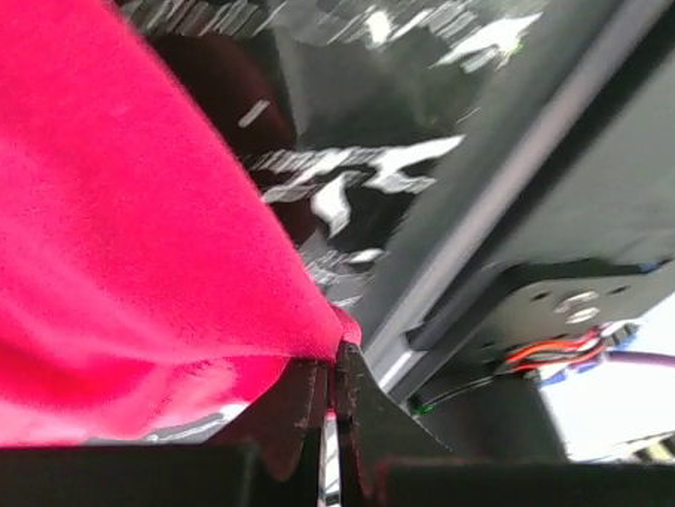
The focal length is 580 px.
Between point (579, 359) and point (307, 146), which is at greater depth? Point (579, 359).
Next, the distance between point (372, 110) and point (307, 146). 0.7 inches.
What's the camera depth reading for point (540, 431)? 10.3 inches.
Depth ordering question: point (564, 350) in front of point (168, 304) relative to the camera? Nope.
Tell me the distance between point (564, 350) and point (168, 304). 8.5 inches.
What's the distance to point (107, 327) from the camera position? 5.6 inches.
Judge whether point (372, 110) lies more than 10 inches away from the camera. Nope.
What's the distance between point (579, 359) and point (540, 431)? 2.2 inches.
